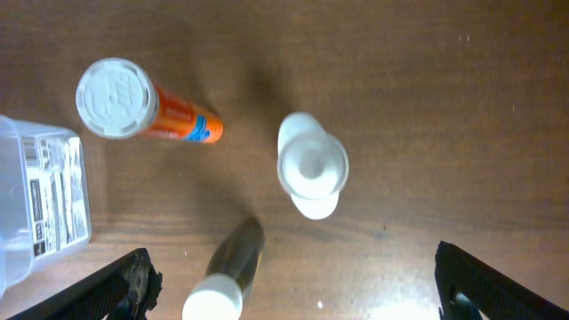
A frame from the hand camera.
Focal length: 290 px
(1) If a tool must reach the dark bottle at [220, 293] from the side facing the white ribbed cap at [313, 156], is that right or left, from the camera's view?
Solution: right
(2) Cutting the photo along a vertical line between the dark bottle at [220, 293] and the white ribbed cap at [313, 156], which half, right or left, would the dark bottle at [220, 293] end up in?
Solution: left
